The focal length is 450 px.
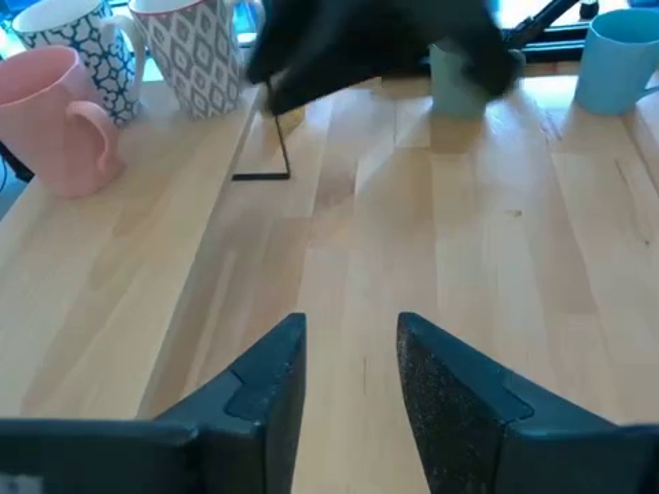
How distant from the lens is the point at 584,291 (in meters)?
0.430

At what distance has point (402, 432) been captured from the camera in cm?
36.6

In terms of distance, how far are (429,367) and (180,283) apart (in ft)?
0.831

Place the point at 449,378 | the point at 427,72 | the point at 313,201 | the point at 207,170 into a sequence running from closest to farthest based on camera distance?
1. the point at 449,378
2. the point at 207,170
3. the point at 313,201
4. the point at 427,72

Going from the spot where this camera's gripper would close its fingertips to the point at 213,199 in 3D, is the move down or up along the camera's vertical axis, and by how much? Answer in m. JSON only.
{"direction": "up", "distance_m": 0.058}

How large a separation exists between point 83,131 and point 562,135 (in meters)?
0.543

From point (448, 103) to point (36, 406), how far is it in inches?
22.52

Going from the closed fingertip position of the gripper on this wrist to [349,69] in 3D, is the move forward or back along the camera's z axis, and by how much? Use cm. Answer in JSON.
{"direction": "forward", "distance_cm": 11.0}

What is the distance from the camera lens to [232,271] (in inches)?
19.53

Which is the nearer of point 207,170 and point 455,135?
point 207,170

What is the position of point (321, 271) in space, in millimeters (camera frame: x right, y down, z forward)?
(-9, 26, 481)

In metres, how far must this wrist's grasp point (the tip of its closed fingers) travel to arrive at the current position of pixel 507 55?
0.130

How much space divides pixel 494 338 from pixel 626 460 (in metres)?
0.396

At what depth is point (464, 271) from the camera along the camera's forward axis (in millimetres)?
460

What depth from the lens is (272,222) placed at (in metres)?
0.536

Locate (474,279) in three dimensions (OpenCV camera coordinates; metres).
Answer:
(0.145, 0.033, 0.453)

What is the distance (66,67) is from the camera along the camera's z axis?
35.3cm

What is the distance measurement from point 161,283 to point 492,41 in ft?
0.816

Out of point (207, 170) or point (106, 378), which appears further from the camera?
point (207, 170)

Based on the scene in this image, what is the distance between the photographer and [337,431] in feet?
1.222

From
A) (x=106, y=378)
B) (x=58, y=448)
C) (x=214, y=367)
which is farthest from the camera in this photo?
(x=214, y=367)

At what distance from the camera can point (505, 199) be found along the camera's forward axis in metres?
0.516

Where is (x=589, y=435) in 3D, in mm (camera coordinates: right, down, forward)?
(26, 19, 45)

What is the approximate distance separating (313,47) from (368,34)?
26 mm

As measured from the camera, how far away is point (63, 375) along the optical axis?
268mm

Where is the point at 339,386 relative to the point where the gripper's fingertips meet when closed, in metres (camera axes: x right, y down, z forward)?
(0.004, 0.105, 0.288)

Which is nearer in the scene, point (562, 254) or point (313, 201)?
point (562, 254)
